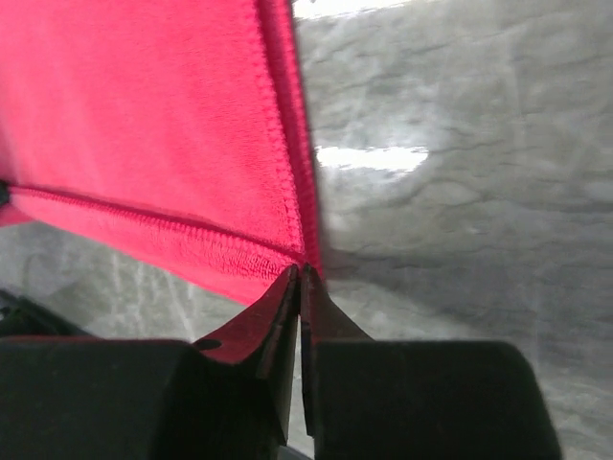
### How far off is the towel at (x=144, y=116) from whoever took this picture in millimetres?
It's 179 millimetres away.

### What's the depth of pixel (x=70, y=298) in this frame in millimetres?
Maybe 377 millimetres.

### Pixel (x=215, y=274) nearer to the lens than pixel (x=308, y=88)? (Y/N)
N.

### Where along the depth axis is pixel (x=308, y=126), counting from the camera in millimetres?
Somewhere near 138 millimetres.

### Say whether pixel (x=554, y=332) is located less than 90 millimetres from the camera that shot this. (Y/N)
N.

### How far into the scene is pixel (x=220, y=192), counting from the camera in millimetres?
That's 170 millimetres.

